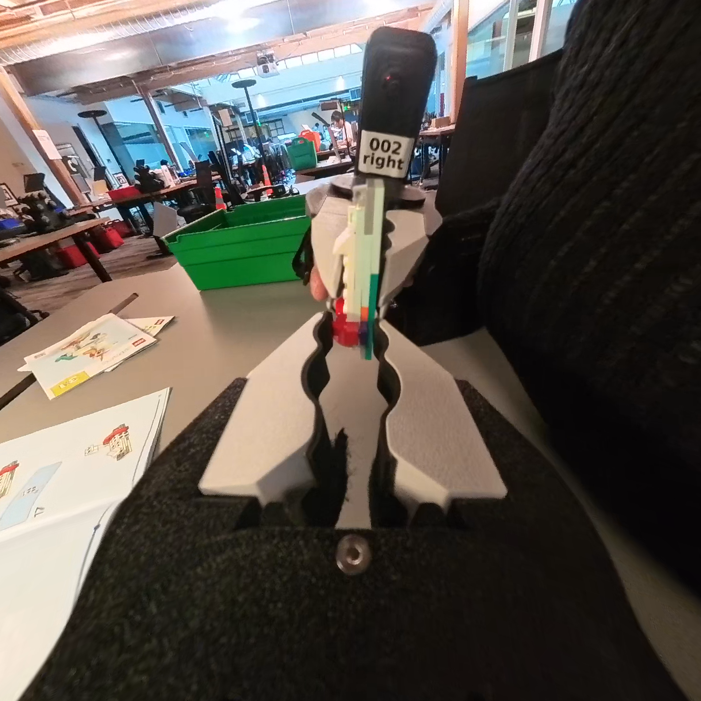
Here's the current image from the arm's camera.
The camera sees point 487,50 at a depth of 496 cm.
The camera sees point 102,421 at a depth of 29 cm.
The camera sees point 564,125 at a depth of 15 cm.
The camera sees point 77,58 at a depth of 467 cm.
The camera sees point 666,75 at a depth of 10 cm.
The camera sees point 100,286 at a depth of 69 cm.
